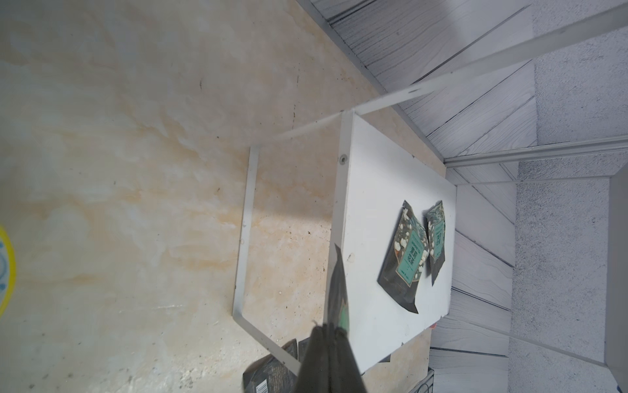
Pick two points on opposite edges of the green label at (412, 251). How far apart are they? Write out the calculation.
Physical span ≈ 4.5 cm
Opposite edges: (403, 279), (418, 237)
Span in pixels = √((418 - 403)² + (279 - 237)²) = 45 px
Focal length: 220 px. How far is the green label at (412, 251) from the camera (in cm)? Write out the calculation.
Depth = focal length · physical span / span in pixels = 220 · 4.5 / 45 = 22.0 cm
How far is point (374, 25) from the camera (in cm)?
37.3
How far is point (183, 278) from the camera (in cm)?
23.0
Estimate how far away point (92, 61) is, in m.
0.18
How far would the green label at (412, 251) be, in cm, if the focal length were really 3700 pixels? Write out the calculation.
Depth = focal length · physical span / span in pixels = 3700 · 4.5 / 45 = 370.0 cm
